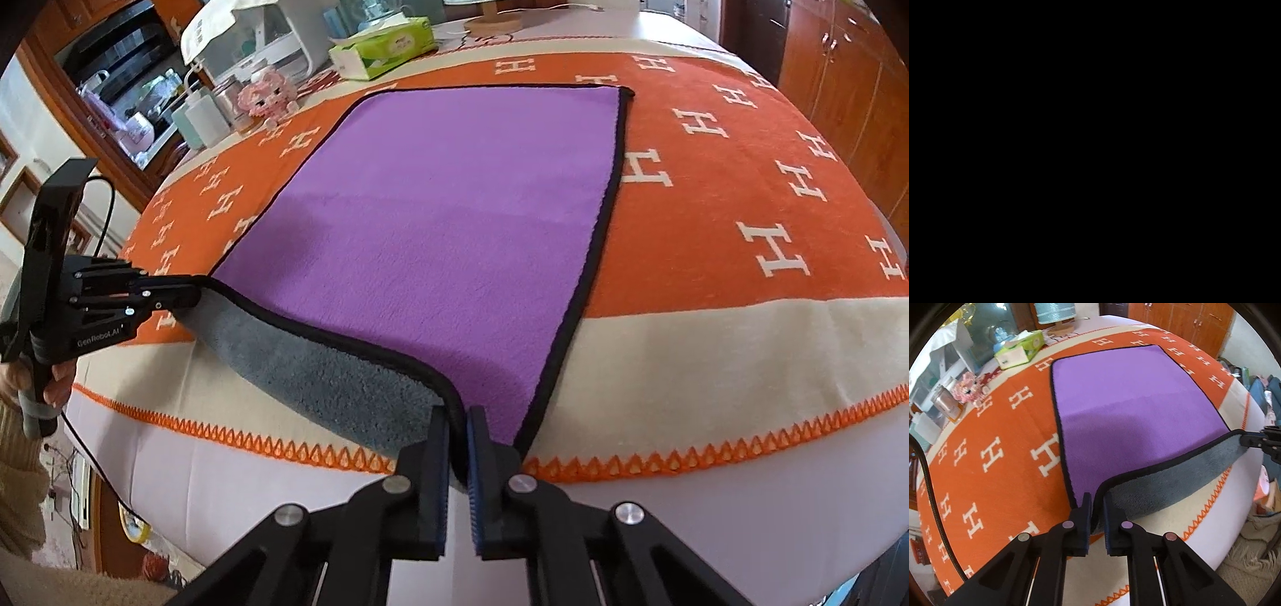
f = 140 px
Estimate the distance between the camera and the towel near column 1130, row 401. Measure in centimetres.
19.8
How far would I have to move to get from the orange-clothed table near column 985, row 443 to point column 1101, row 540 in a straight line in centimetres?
23.4
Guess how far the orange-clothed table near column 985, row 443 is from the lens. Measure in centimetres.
19.6
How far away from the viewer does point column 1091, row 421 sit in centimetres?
18.7
